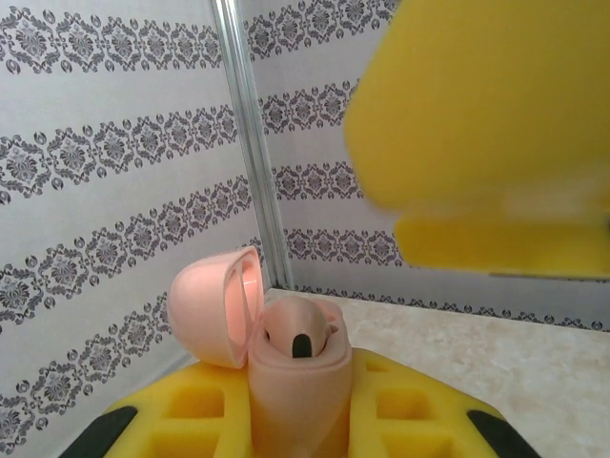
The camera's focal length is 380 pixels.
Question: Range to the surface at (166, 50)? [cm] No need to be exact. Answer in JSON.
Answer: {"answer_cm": 59}

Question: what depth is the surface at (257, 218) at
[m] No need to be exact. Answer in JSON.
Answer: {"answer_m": 0.79}

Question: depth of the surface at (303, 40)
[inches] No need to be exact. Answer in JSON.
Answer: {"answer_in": 25}

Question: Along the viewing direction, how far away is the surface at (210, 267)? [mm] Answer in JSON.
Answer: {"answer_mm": 75}

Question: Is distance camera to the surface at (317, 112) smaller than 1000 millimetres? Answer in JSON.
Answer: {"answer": true}

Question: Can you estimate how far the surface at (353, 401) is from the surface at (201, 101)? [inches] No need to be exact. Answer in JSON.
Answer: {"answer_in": 26}

